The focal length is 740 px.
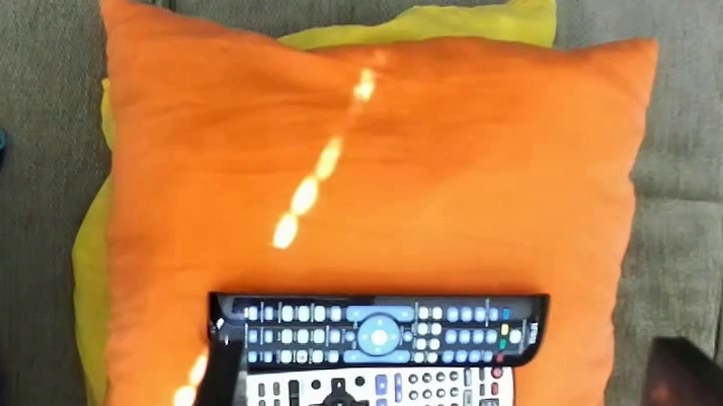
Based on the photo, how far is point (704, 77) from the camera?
2.462 feet

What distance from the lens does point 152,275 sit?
45.1 centimetres

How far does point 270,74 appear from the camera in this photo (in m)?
0.476

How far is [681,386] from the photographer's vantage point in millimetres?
147

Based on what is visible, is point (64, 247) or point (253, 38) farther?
point (64, 247)

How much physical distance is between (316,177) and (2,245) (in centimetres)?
30.4

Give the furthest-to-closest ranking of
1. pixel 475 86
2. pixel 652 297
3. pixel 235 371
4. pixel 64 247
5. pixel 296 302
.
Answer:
pixel 652 297
pixel 64 247
pixel 475 86
pixel 296 302
pixel 235 371

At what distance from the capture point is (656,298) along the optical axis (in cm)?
73.3

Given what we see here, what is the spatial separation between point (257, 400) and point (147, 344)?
0.077 metres

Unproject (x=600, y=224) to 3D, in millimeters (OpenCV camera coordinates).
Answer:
(155, 15, 496)

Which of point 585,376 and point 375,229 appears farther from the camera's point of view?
point 585,376

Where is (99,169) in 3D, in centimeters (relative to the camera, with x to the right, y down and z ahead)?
(-21.9, -2.8, 61.1)

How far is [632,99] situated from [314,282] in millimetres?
250

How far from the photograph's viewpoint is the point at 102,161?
61.1cm

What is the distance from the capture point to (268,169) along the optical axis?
0.455m

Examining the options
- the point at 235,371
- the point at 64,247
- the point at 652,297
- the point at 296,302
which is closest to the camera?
the point at 235,371

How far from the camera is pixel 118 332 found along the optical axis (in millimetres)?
457

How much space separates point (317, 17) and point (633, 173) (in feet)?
1.088

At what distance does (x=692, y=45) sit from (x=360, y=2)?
1.060 ft

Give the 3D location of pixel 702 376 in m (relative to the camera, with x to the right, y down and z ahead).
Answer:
(0.063, 0.033, 0.141)

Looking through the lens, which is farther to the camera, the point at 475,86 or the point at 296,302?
the point at 475,86

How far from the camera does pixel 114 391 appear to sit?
45.7 centimetres

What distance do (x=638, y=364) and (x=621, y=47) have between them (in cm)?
33.7
